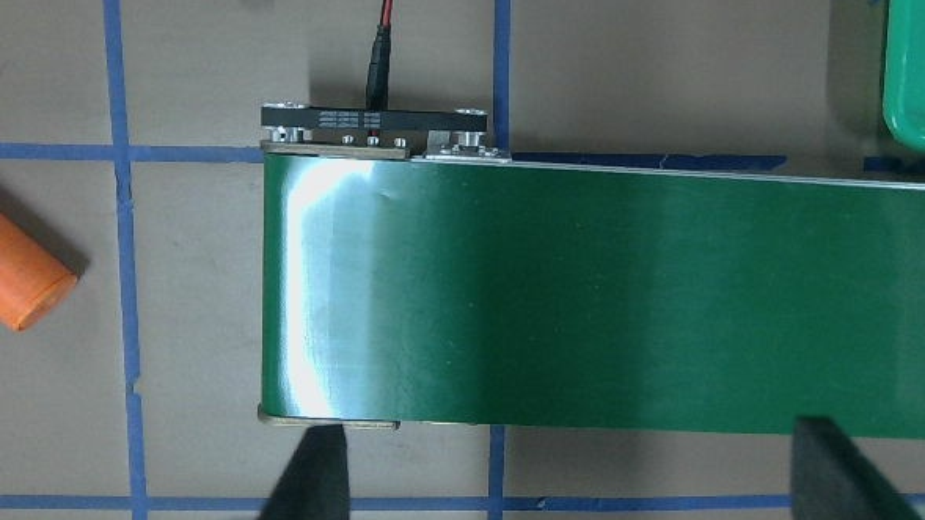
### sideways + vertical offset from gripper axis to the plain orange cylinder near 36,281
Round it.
30cm to the left / 4cm down

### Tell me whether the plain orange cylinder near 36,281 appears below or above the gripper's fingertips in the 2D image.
above

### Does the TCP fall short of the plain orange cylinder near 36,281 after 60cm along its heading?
no

